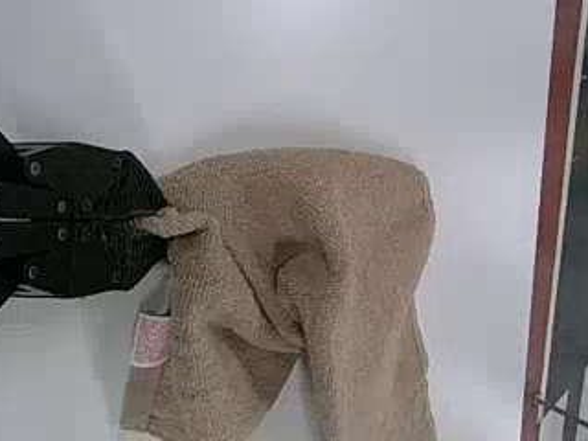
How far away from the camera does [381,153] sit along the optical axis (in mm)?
274

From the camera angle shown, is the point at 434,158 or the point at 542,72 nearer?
the point at 434,158

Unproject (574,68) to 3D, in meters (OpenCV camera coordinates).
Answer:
(1.546, -0.838, 2.192)

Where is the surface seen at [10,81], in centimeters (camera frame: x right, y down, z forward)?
(-11.0, -5.4, 15.1)

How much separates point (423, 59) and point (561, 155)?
2481 mm

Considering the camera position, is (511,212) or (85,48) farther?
(511,212)

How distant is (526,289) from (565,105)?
7.452ft

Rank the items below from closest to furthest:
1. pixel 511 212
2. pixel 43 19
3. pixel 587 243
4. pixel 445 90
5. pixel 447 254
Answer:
pixel 43 19 < pixel 445 90 < pixel 447 254 < pixel 511 212 < pixel 587 243

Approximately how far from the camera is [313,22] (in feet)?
0.73

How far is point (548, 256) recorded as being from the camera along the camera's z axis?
240.5 centimetres

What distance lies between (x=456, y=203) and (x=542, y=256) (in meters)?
2.43

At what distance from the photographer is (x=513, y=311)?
437 millimetres

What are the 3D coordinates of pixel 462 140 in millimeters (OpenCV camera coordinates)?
(137, -65, 325)

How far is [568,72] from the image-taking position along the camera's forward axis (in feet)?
7.11

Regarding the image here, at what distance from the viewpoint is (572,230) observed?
2.55m

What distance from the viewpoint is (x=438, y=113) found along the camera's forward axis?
30.1 cm

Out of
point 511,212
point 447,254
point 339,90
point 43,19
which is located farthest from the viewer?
point 511,212

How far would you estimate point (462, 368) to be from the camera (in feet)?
1.29

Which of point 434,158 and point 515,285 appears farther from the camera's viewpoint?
point 515,285

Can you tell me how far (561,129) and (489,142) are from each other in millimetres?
2338

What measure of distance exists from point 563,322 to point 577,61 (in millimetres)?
1692

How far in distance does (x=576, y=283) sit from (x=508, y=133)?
118.75 inches

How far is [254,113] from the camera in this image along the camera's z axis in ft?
0.69
